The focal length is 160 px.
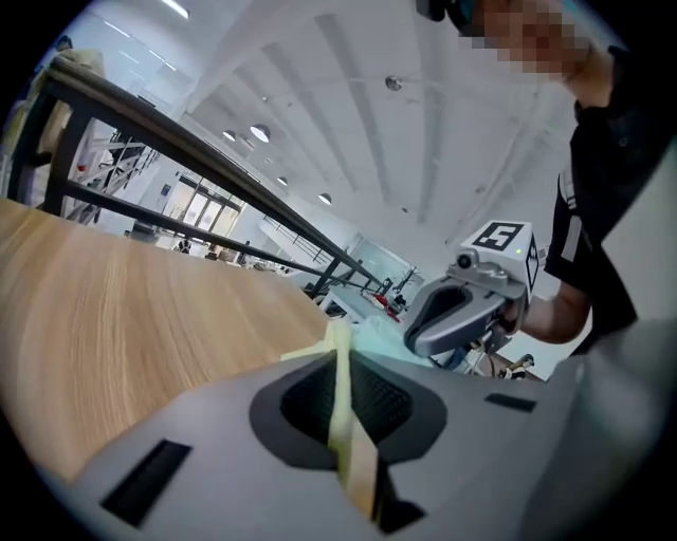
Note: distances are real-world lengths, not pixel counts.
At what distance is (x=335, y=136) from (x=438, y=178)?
110.26 inches

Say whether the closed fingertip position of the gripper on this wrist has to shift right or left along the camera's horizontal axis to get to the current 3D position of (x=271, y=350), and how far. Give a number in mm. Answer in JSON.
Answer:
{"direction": "left", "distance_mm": 134}

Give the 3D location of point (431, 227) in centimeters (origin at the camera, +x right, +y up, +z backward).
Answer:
(320.0, 153.1, -494.5)

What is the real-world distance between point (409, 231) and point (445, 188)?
7.901 ft

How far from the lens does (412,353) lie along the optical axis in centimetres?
13.0

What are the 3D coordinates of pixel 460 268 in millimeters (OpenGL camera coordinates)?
(153, 4, -171)

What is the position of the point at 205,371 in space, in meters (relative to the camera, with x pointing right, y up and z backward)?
(-0.171, -0.129, -0.151)

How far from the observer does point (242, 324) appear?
27.5 cm

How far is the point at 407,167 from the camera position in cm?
326.6

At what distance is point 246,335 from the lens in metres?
0.26

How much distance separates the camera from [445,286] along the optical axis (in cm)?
17.1

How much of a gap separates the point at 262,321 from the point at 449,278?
0.36 metres

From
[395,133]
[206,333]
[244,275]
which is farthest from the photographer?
[395,133]

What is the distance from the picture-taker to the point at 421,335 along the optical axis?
0.414 ft

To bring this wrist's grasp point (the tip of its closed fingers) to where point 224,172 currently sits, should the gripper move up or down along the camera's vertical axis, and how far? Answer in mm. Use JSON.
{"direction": "up", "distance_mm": 336}

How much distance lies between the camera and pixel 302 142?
4235 millimetres

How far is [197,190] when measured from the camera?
13.930ft

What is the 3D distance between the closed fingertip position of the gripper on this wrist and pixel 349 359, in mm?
13

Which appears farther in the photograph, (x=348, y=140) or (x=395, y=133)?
(x=348, y=140)

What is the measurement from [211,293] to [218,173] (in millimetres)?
334

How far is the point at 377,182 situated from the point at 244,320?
17.699 feet

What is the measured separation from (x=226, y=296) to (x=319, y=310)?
0.36 meters

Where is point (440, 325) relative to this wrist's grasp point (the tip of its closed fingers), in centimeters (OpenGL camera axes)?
(8.3, 0.5, -1.4)

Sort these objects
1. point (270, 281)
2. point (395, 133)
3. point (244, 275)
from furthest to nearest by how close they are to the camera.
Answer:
point (395, 133)
point (270, 281)
point (244, 275)

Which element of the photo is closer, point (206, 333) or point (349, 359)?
point (349, 359)

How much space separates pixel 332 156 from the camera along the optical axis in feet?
14.46

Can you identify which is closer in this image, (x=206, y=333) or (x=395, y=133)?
(x=206, y=333)
